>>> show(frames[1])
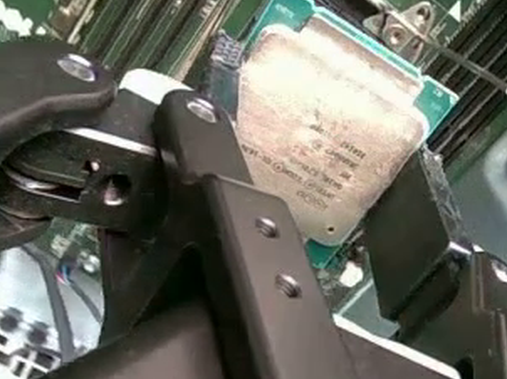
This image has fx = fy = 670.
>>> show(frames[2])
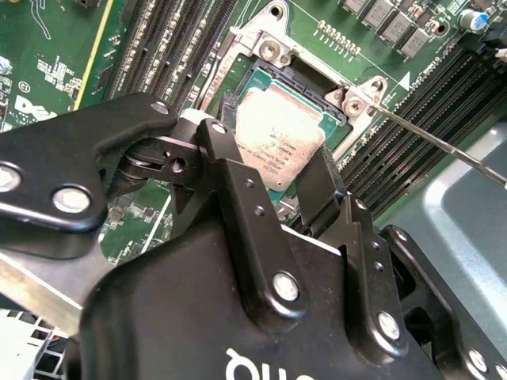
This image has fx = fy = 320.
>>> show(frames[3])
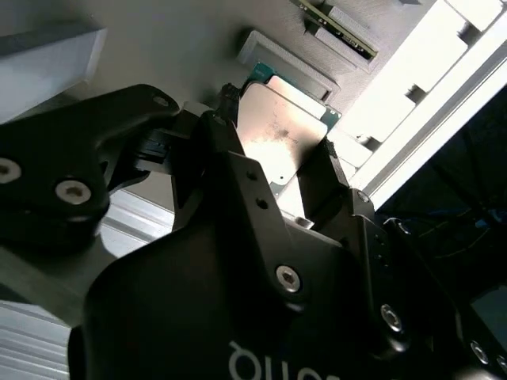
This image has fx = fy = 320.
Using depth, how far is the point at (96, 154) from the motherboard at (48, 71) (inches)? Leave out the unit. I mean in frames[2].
3.9
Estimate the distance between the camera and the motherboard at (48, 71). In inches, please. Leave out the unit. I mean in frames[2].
5.6
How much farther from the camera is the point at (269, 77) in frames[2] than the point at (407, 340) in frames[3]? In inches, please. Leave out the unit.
2.6
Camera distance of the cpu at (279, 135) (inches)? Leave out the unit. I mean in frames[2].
5.9
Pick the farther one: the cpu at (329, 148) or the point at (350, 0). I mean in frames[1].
point at (350, 0)
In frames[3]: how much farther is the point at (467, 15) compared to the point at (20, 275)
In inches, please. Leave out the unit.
4.3
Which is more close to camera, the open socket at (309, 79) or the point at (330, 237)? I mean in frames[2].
point at (330, 237)
